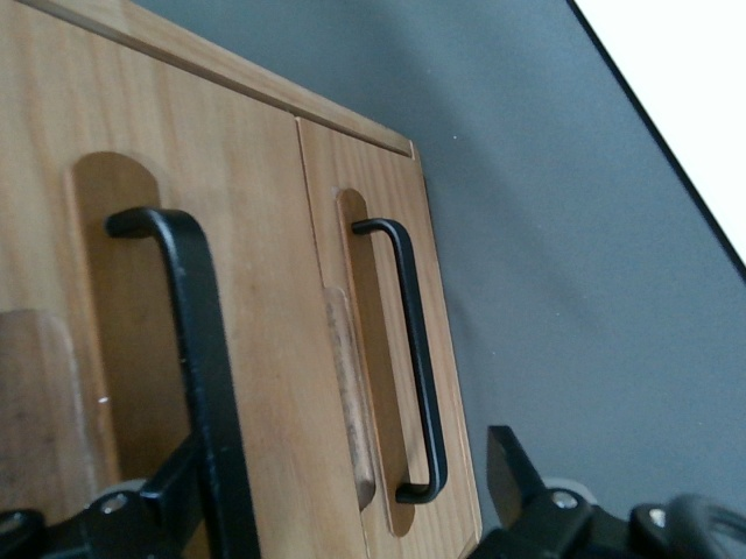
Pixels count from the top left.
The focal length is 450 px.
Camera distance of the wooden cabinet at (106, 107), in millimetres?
Around 151 millimetres.
